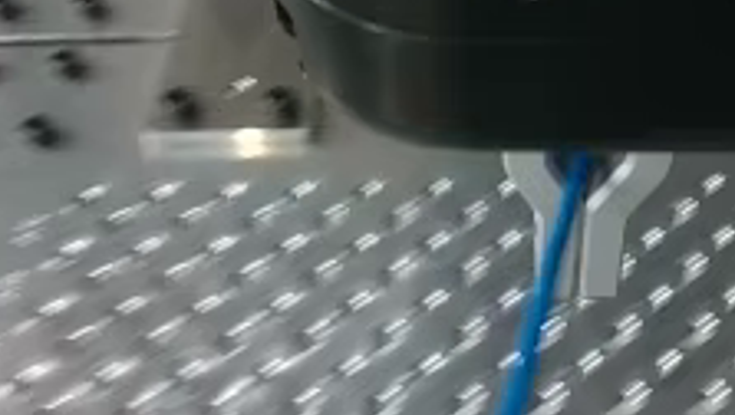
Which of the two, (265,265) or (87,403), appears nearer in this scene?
(87,403)

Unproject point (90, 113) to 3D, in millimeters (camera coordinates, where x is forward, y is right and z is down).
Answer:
(328, -85, -29)

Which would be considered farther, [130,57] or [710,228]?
[130,57]

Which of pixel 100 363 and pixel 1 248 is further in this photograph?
pixel 1 248

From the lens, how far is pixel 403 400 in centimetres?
24.7

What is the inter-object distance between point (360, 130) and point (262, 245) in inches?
2.01

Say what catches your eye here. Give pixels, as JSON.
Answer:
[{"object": "blue cable", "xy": [512, 400]}]

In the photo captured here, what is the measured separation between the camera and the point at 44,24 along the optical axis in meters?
0.36

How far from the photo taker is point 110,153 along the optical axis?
31.6 cm

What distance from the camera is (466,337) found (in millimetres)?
257

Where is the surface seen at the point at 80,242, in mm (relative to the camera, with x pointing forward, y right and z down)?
(293, -79, 10)

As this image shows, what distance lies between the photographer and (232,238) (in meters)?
0.29

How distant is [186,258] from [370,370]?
0.212ft

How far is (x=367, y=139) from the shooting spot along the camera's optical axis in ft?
1.01

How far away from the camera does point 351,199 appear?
29.3 cm

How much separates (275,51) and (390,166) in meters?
0.06

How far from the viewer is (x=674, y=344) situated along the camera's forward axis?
248mm

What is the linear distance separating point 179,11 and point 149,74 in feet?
0.11
